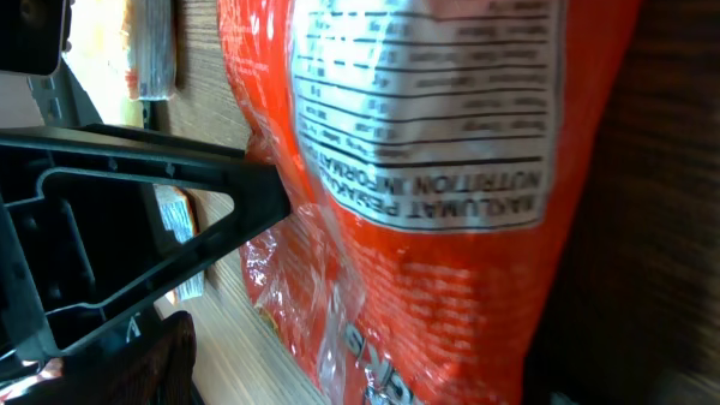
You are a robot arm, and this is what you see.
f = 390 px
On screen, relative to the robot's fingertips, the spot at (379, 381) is lower.
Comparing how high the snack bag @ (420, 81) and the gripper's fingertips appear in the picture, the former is higher.
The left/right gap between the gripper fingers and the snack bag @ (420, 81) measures 0.5in to the right.
